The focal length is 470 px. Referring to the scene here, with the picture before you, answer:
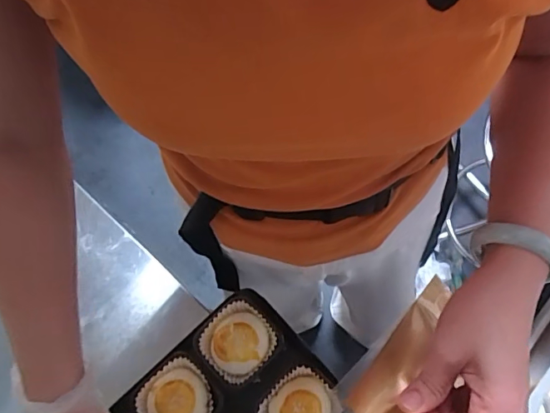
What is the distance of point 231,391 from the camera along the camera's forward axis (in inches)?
18.86

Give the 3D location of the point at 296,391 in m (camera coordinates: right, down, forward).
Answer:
(0.023, 0.175, 0.456)

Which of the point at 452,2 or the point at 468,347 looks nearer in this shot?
the point at 452,2

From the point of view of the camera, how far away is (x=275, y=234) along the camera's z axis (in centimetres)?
40.2

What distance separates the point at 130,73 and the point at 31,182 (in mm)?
173

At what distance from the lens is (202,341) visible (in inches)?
19.52

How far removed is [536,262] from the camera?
0.925ft

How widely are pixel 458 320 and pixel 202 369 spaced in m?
0.29

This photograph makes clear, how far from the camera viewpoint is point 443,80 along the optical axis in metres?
0.22

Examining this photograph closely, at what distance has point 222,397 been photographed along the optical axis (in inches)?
18.80

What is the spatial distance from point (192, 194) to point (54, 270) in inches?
4.75

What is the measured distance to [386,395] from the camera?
297 mm

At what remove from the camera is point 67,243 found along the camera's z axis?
40.0 cm

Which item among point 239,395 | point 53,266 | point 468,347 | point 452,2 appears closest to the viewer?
point 452,2

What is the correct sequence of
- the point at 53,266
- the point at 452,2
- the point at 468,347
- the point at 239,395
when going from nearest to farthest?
the point at 452,2, the point at 468,347, the point at 53,266, the point at 239,395

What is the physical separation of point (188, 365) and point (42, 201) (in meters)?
0.22

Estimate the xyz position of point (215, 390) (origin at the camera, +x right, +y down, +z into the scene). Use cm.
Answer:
(-5.5, 18.0, 47.9)

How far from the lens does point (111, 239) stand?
0.59 meters

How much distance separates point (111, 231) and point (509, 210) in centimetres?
45.2

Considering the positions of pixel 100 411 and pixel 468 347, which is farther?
pixel 100 411

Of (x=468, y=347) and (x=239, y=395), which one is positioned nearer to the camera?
(x=468, y=347)

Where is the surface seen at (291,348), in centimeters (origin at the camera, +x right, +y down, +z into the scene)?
(2.0, 14.4, 48.9)

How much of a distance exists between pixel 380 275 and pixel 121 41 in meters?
0.43
